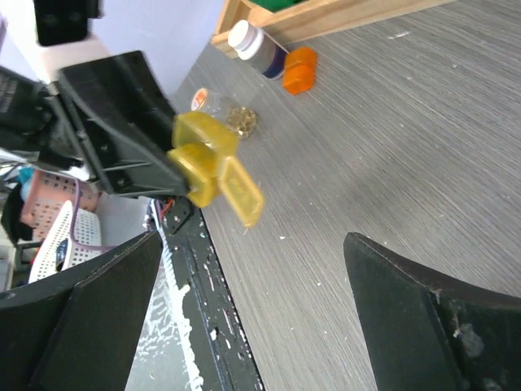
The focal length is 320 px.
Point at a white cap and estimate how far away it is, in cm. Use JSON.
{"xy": [241, 36], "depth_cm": 43.5}
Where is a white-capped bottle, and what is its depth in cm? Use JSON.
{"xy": [256, 48], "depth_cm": 44.1}
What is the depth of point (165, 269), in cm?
57.7
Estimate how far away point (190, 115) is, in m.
0.20
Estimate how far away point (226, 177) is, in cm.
19.3
